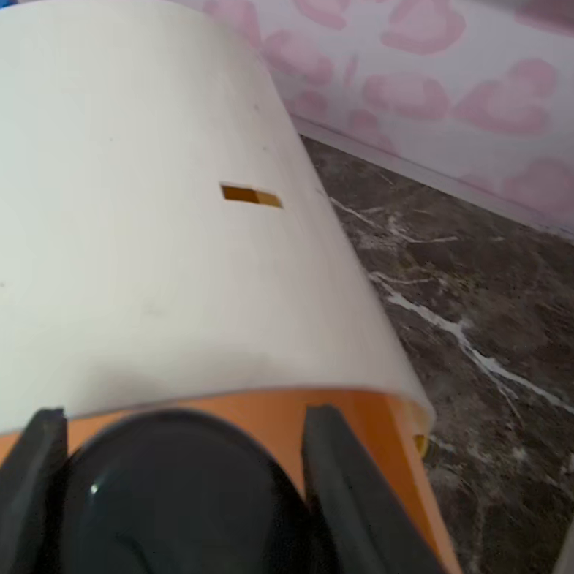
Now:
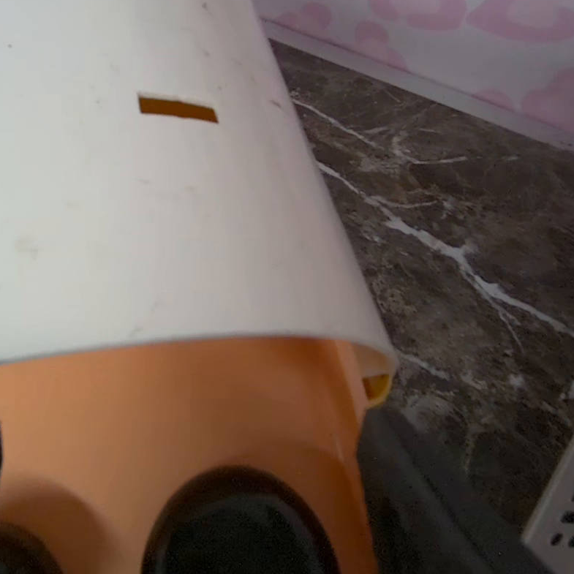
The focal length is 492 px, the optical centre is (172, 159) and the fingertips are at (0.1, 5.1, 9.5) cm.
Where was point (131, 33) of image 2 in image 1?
[207, 132]
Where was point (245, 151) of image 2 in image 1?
[306, 232]
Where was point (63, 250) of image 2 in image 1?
[181, 313]
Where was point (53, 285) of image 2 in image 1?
[170, 343]
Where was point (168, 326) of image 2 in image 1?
[273, 377]
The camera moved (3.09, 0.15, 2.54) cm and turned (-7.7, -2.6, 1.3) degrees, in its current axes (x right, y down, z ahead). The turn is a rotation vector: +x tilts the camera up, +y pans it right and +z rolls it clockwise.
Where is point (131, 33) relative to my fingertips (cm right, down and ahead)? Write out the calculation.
Match in image 1: (207, 132)
Lens distortion: small
Corrected for the turn = (207, 132) rotated by (7.7, 2.6, -1.3) degrees = (229, 63)
Shift in x = 229 - 131 = 98 px
Pixels from centre = 229 - 172 = 57 px
Depth = (focal length * move right - pixels from centre * move ahead) / shift = (492 * 3.09 - 57 * 2.54) / 98 = (1520.28 - 144.78) / 98 = 1375.5 / 98 = 14.0 cm
Right of the camera: about -1.2 cm
Down from the camera: about -3.4 cm
From the fingertips = (right, down, depth) - fingertips = (-1.2, -3.4, 14.0) - (0.1, 5.1, 9.5) = (-1.3, -8.5, 4.5) cm
Would closing now pinch that exact spot? no
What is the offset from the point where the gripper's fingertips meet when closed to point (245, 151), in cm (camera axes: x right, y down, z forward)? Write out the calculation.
Match in image 1: (306, 232)
Lens distortion: small
Corrected for the turn = (306, 232) rotated by (7.7, 2.6, -1.3) degrees = (330, 163)
Shift in x = 330 - 245 = 85 px
Pixels from centre = 330 - 172 = 158 px
Depth = (focal length * move right - pixels from centre * move ahead) / shift = (492 * 3.09 - 158 * 2.54) / 85 = (1520.28 - 401.32) / 85 = 1118.96 / 85 = 13.2 cm
Right of the camera = (x - centre x) * depth / focal length = (245 - 172) * 13.2 / 492 = 2.0 cm
Down from the camera = (y - centre y) * depth / focal length = (151 - 159) * 13.2 / 492 = -0.2 cm
From the fingertips = (right, down, depth) - fingertips = (2.0, -0.2, 13.2) - (0.1, 5.1, 9.5) = (1.9, -5.3, 3.7) cm
Would closing now pinch that exact spot? no
